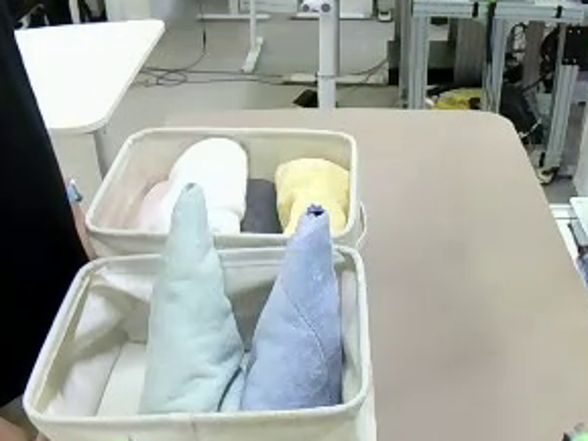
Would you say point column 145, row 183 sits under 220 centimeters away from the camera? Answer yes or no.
Yes

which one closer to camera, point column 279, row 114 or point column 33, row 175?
Point column 33, row 175 is nearer the lens.

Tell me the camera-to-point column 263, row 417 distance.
The depth is 53 centimeters.

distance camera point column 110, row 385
Point column 110, row 385 sits about 72 centimeters away.

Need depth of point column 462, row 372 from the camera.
Somewhere near 74 centimeters.

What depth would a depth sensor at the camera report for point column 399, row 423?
It's roughly 68 centimeters from the lens.

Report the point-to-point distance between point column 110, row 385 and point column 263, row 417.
It's about 26 centimeters.

